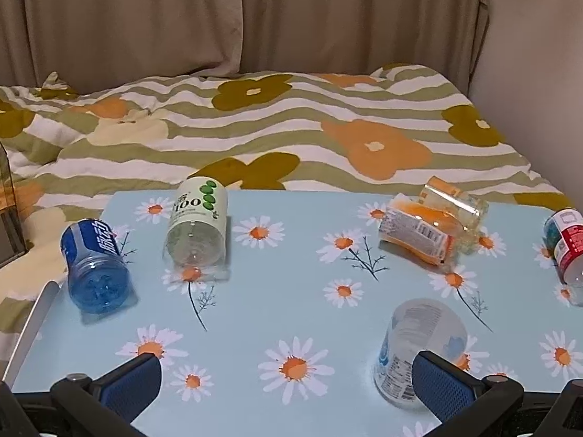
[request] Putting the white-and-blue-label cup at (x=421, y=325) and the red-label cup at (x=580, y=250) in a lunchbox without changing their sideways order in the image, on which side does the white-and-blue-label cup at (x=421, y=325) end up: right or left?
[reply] left
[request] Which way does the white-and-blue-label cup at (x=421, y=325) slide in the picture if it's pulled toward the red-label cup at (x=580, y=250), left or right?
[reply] right
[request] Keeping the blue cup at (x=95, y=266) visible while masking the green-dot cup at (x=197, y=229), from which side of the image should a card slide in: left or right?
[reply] right
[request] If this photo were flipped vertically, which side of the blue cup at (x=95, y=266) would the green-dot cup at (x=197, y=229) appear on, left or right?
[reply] right
